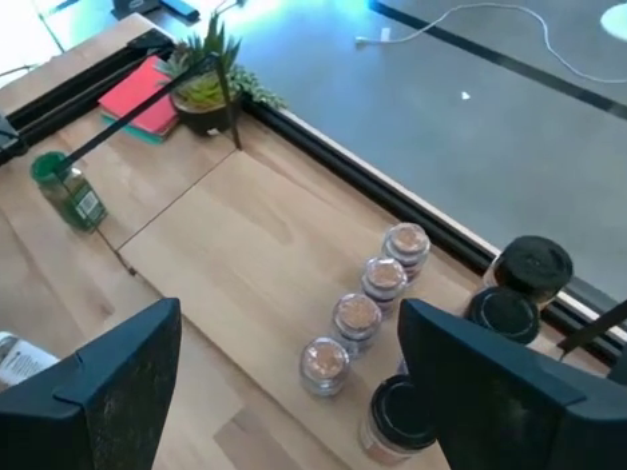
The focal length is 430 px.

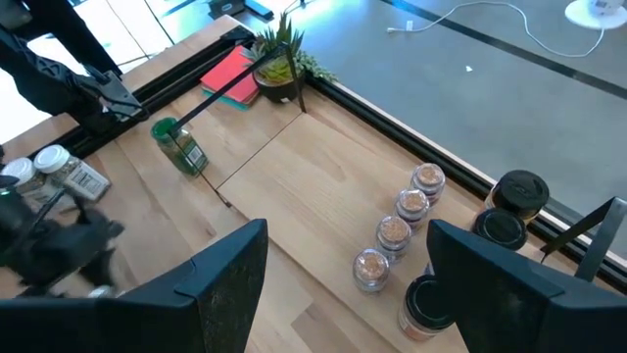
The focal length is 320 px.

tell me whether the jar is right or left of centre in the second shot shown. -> left
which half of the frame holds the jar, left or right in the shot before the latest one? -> left
